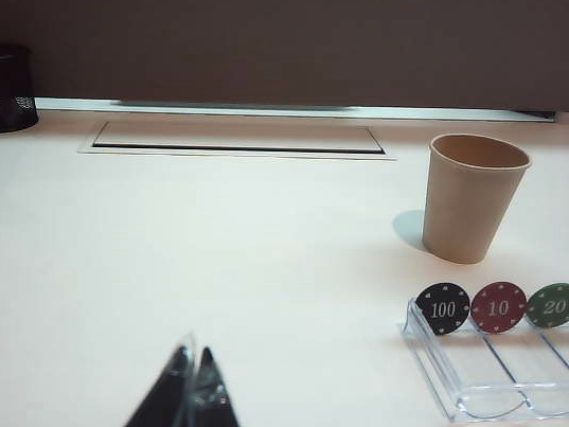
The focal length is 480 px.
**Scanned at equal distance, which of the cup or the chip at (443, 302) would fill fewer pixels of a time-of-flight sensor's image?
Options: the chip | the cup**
the chip

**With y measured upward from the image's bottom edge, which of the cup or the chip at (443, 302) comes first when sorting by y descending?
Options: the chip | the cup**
the cup

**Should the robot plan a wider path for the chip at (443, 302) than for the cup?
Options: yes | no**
no

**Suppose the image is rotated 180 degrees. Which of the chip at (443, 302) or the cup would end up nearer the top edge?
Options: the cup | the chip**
the chip

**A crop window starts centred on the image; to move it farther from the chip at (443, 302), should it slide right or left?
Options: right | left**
left

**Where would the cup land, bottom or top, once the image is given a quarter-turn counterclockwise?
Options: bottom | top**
top

